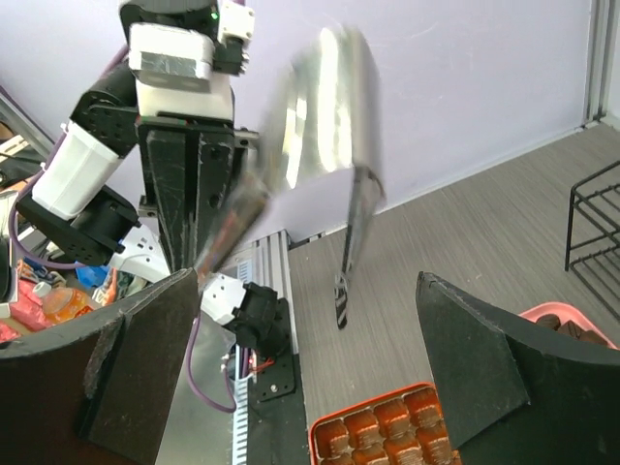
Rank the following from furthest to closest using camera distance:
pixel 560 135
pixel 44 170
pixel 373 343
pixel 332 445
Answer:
pixel 560 135 > pixel 373 343 > pixel 332 445 > pixel 44 170

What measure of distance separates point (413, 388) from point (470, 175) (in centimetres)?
48.7

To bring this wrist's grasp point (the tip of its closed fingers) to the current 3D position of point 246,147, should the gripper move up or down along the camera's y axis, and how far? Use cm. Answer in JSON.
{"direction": "up", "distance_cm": 7.7}

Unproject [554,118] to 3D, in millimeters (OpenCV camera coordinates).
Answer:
(523, -244, 808)

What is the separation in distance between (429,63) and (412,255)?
0.360 meters

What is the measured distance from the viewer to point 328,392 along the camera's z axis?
0.595 m

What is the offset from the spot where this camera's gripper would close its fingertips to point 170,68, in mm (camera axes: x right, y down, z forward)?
(-75, -109, 60)

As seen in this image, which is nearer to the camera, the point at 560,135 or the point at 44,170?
the point at 44,170

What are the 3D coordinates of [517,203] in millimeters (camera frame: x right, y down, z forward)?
(381, -52, 696)

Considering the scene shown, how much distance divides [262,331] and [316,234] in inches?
13.82

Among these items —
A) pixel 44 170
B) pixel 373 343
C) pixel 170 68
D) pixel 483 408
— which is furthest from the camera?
pixel 373 343

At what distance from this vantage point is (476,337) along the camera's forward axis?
9.4cm

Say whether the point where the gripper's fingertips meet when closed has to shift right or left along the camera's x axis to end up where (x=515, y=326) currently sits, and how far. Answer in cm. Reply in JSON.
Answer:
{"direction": "right", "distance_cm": 5.1}

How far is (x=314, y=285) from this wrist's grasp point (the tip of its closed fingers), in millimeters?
621

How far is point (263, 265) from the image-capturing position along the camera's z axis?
2.827ft

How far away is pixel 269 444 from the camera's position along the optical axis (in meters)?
0.573

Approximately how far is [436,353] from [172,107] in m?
0.215

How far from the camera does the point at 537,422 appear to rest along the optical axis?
0.227 feet

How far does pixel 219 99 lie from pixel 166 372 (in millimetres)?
186

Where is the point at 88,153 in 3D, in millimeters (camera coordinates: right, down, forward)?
(-224, -79, 379)

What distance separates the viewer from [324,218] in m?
0.917

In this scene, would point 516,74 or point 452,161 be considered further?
point 452,161

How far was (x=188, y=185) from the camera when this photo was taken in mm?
255

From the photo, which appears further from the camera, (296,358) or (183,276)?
(296,358)

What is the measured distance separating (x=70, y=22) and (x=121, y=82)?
15.58 inches

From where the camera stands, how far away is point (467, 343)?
0.100 meters

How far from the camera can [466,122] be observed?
79.1 centimetres
